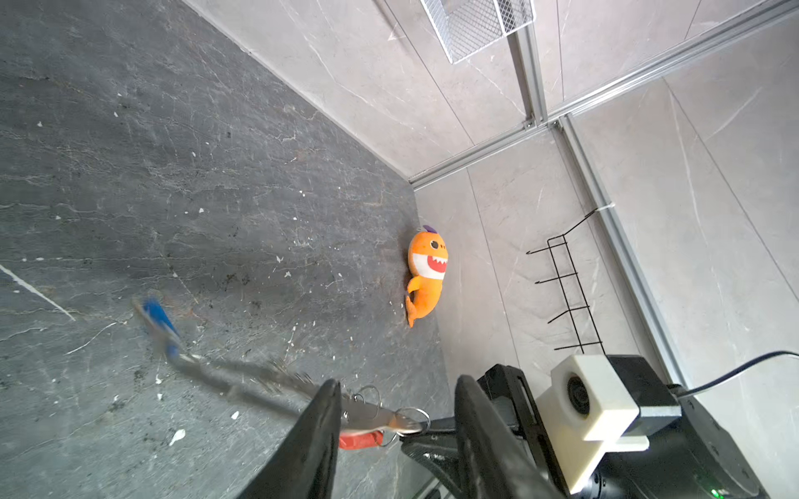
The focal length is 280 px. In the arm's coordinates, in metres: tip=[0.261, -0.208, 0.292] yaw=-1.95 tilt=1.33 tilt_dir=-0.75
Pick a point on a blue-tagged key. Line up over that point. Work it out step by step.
Blue-tagged key: pixel (157, 321)
Spot straight below the gripper: (96, 442)
Offset right in the picture ≈ -0.002 m
Offset up in the picture ≈ 0.090 m
Picture right, in the arm's axes = (cos(yaw), sin(yaw)) = (cos(-1.95), sin(-1.95)) = (-0.370, -0.929)
Picture up, in the arm's axes = (-sin(yaw), cos(yaw)) = (0.929, -0.370)
Move = offset right × picture right + offset up × picture up = -0.002 × (-0.370, -0.929) + 0.090 × (0.929, -0.370) = (0.084, -0.031) m
Goal = tip + move = (0.261, -0.208) + (0.084, -0.031) = (0.345, -0.239) m
Length of the move = √(0.084² + (-0.031)²) = 0.090 m
Lined up already (within 0.02 m)? 0.090 ≥ 0.02, so no
